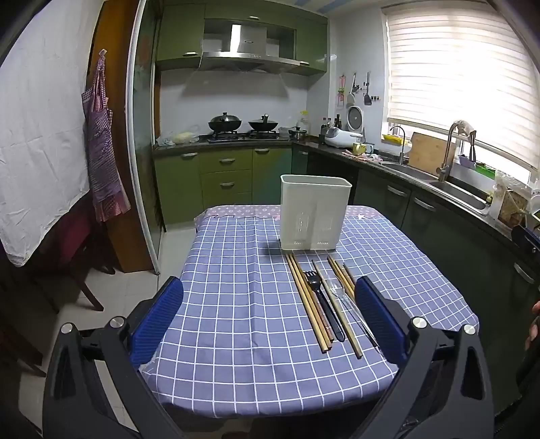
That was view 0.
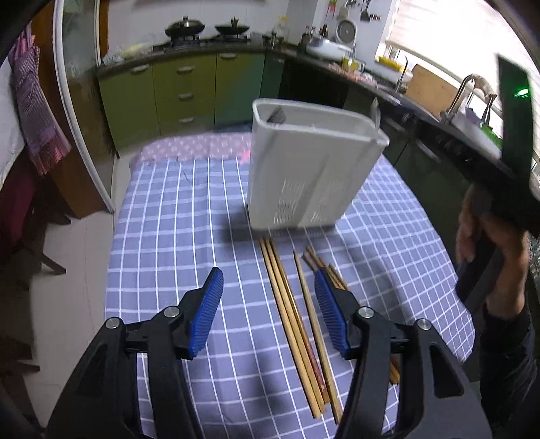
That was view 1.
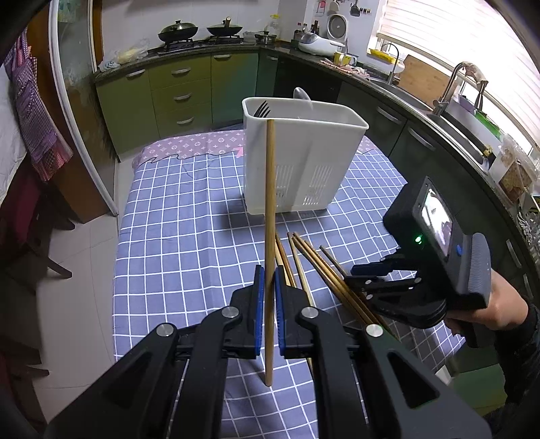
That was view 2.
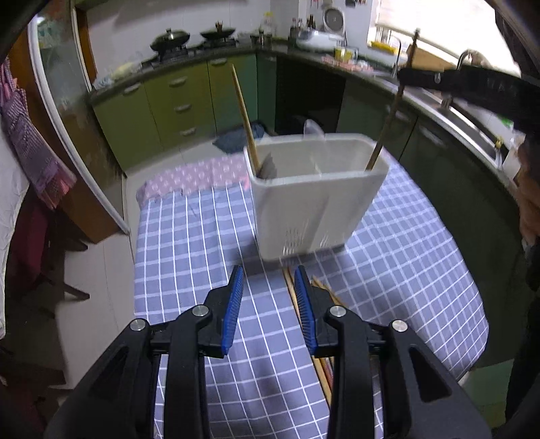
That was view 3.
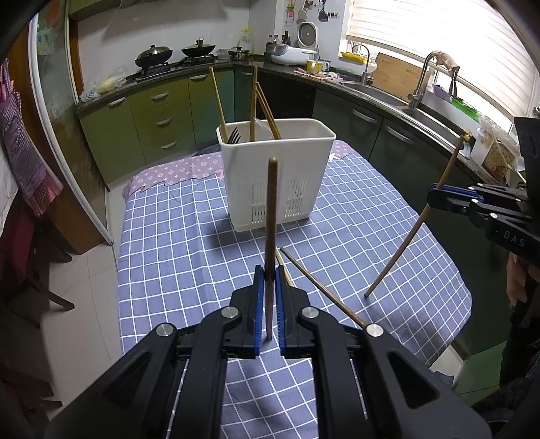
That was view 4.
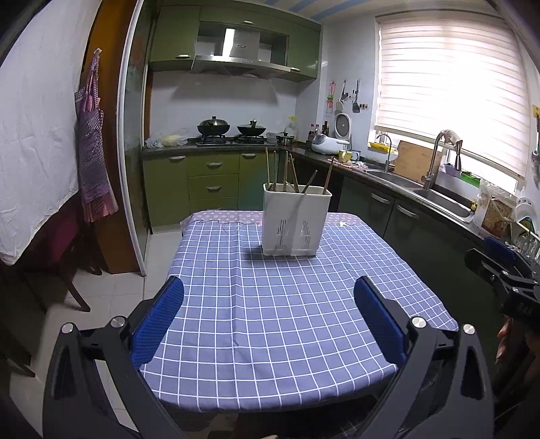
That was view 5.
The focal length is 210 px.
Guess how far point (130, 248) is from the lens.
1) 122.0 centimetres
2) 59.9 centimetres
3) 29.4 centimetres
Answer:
1
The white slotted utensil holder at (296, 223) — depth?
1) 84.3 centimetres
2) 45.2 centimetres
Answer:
2
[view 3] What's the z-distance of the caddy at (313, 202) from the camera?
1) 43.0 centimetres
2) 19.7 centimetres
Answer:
2
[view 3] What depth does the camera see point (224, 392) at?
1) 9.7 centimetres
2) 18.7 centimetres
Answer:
2
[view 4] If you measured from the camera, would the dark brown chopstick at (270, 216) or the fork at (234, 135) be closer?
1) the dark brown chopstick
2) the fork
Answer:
1
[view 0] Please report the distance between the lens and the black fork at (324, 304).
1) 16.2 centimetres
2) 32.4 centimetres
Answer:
2
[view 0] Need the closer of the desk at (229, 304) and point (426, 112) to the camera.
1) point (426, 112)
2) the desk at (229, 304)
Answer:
2
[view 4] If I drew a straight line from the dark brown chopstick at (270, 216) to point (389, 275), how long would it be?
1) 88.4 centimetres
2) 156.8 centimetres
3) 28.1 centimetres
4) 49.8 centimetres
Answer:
3
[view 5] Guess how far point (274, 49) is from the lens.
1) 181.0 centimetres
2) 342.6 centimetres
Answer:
1
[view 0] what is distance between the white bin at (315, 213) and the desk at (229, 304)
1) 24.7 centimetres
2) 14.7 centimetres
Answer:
1
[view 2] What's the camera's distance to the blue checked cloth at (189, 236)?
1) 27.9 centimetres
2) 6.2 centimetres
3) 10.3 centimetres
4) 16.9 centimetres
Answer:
1
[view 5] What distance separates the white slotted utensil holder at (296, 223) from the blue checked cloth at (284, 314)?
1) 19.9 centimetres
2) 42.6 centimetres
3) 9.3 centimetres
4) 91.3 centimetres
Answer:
1
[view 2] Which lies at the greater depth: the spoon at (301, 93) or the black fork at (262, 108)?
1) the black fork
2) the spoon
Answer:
2
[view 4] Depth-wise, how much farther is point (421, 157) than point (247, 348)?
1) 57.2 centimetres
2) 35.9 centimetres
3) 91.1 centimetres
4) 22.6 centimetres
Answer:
1
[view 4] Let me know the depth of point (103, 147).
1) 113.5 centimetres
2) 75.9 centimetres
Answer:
1
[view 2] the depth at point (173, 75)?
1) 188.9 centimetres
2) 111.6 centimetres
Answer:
2
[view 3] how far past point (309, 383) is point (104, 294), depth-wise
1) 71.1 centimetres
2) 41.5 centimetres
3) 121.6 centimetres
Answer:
1
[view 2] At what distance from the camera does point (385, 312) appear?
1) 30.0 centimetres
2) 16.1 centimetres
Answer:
2
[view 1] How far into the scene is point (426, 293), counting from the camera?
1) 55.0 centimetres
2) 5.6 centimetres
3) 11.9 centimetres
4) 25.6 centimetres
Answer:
4
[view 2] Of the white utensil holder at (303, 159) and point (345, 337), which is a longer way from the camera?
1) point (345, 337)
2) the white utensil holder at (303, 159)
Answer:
2
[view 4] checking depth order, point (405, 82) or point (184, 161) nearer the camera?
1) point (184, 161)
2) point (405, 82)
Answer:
1
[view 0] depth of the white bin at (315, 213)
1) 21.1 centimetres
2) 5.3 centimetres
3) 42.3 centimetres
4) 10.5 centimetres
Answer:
3
